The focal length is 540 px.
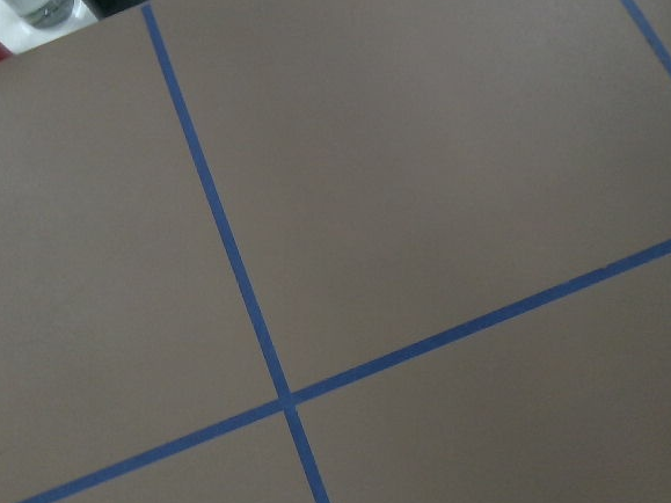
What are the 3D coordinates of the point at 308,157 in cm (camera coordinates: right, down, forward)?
(-2.3, -8.0, 46.0)

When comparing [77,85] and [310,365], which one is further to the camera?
[77,85]

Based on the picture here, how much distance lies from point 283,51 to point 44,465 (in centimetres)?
39.6

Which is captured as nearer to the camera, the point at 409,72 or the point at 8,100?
the point at 409,72

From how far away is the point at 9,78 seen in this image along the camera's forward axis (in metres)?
0.511

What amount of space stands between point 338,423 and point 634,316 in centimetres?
23.6

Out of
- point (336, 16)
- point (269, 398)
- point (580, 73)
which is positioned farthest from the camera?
point (336, 16)

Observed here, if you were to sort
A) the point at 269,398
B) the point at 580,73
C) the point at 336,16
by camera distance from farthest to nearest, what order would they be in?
the point at 336,16
the point at 580,73
the point at 269,398

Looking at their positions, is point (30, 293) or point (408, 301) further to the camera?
point (30, 293)

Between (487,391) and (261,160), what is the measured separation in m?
0.262

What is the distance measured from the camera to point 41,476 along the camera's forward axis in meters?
0.417

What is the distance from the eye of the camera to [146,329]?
1.435 feet

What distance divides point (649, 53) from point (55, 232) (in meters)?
0.529

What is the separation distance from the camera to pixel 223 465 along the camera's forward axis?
0.405 metres

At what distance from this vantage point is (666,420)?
1.241 feet

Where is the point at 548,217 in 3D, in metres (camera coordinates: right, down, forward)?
(0.170, -0.027, 0.427)

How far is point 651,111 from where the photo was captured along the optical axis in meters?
0.440

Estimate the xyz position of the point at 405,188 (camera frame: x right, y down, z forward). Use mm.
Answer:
(57, -52, 445)

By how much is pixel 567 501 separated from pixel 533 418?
0.194 ft

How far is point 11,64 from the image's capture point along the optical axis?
0.516m

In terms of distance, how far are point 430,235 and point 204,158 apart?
205mm

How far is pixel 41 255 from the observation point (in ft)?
1.519

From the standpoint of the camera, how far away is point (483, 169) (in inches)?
17.41
